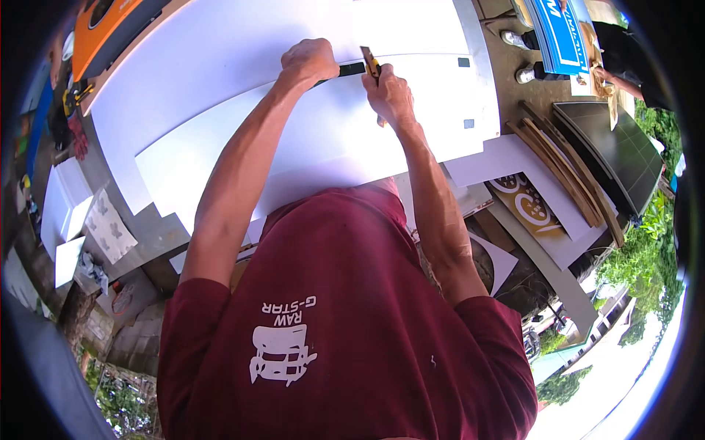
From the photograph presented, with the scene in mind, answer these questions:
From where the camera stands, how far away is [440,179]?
32.1 centimetres

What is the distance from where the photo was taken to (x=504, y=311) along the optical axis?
23.2cm

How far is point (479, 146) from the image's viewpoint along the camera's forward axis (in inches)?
18.89

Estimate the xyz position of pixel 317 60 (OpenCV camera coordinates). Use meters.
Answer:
(-0.041, -0.231, 0.248)

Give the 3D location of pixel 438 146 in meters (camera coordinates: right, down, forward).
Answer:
(0.211, -0.188, 0.470)

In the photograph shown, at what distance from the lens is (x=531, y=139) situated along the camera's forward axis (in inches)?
40.60

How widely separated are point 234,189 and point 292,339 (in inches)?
6.82

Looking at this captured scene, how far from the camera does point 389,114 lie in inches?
12.28

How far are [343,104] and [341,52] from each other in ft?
0.379

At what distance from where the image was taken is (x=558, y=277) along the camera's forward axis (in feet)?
2.168

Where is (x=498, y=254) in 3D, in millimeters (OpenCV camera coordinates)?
(728, 134, 908)

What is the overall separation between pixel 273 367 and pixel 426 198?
30.1 centimetres

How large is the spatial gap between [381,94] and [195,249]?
33.5cm

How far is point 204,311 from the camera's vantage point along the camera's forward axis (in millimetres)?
167

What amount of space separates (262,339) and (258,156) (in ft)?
0.669

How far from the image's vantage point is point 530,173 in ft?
3.271

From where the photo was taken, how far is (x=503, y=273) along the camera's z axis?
0.838 m

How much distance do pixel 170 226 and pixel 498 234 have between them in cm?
138.3
